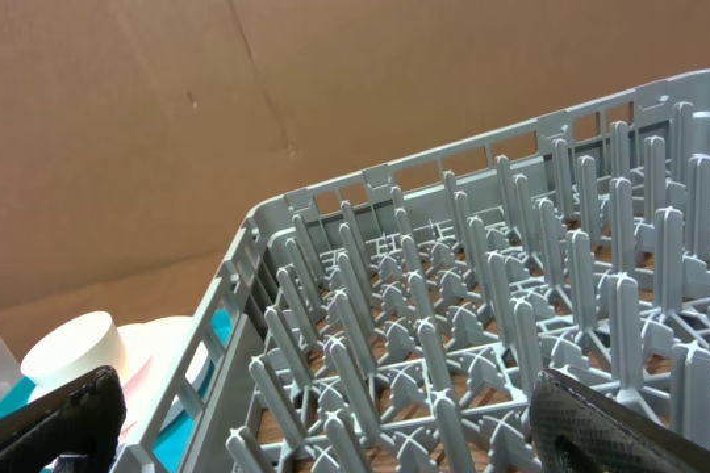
(1) Is the target, the grey dish rack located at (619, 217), left or right of where the fingers are?
Solution: Right
(2) How much further along its pointing direction must the tool tip go to reach the level of the grey dish rack?
Solution: 224mm
